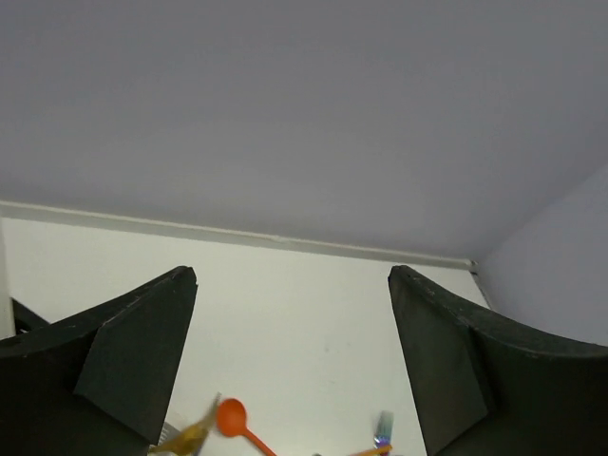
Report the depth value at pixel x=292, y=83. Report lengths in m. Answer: 0.477
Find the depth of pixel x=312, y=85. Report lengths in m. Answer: 0.486
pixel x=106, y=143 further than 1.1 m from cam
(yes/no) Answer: No.
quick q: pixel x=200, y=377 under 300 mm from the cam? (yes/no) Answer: No.
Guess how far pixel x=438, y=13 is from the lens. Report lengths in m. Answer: 0.441
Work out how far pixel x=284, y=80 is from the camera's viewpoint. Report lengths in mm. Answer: 473
